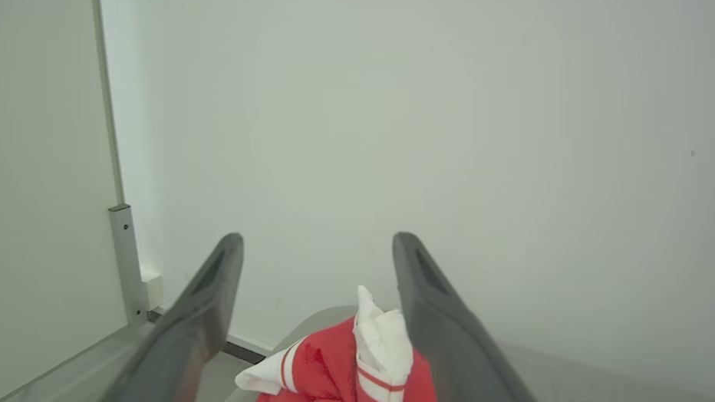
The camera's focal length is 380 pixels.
[INFO] the point at (271,159) camera distance: 702 mm
[INFO] camera range to the point at (591,163): 544 mm
[INFO] the point at (421,31) observed depth: 583 mm
[INFO] the point at (91,207) distance from lens: 686 mm
[INFO] range to the point at (584,400): 381 mm
[INFO] Distance (the point at (584,400), the point at (91,207)): 850 mm
[INFO] distance from the point at (239,29) to the point at (421,31): 324 mm
[INFO] the point at (609,15) depth (from camera): 511 mm
